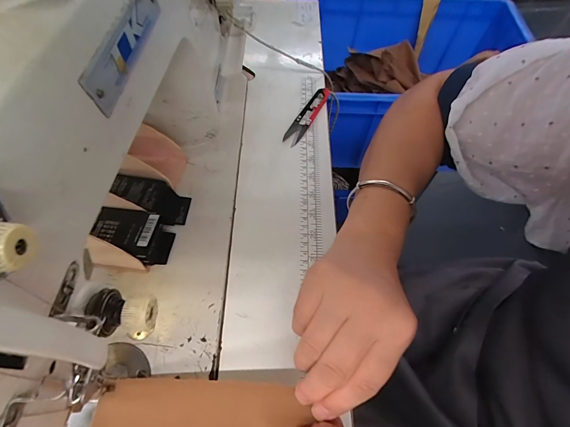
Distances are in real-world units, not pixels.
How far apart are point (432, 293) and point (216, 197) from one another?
0.328 meters

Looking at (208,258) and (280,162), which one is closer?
(208,258)

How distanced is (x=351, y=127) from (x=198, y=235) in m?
0.405

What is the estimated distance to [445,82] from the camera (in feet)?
1.022

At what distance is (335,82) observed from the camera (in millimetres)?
720

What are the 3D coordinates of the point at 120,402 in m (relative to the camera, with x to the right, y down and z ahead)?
(-0.131, 0.150, 0.248)

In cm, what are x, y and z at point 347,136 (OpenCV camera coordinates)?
(12.6, -15.6, 63.0)

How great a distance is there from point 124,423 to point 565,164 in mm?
390

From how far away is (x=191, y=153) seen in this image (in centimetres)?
37.9

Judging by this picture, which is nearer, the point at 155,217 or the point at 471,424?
the point at 155,217

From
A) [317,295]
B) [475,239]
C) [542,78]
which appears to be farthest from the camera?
[475,239]

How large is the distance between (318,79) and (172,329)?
1.221ft

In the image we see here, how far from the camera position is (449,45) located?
0.747 meters

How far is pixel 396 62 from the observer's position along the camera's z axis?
22.47 inches

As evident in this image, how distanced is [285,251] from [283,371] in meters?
0.110

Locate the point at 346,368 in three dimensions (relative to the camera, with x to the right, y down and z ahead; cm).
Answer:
(3.7, 9.4, 19.0)

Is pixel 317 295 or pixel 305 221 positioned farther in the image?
pixel 305 221

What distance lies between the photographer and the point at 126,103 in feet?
0.601

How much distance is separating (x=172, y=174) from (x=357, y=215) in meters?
0.217

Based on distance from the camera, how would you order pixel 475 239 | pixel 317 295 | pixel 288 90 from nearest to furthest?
pixel 317 295 → pixel 288 90 → pixel 475 239

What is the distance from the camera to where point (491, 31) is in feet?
2.351

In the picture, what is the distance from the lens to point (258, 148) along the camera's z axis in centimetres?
39.2

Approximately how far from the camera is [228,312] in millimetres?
291
